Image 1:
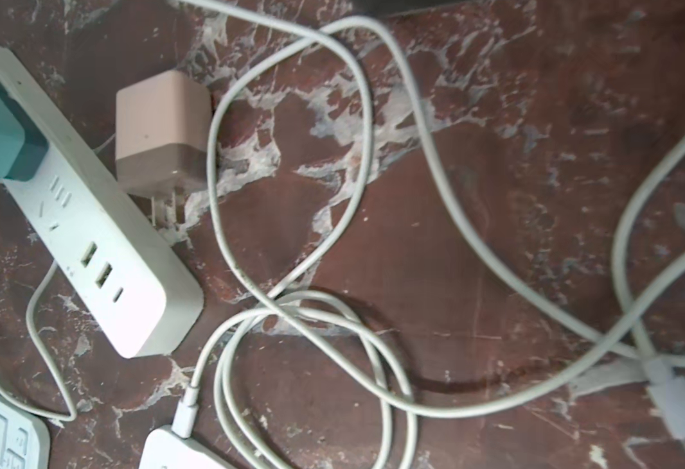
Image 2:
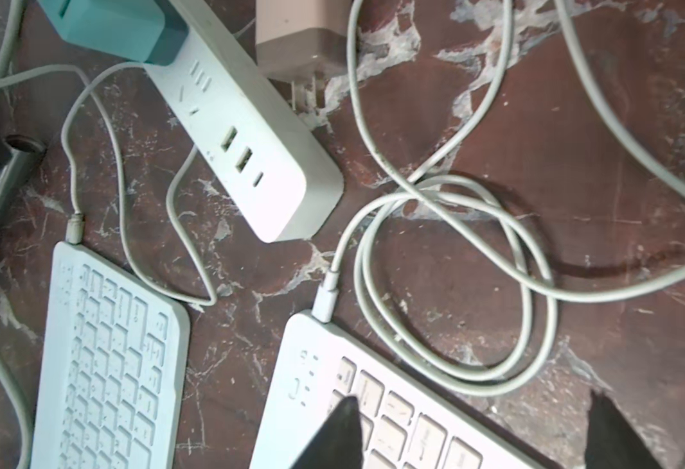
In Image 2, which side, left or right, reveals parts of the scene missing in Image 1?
left
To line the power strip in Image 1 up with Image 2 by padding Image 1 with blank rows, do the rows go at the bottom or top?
bottom
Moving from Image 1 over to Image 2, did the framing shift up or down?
down
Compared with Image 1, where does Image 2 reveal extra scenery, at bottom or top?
bottom
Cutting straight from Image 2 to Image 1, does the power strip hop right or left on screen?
left
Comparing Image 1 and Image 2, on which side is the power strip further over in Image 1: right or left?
left
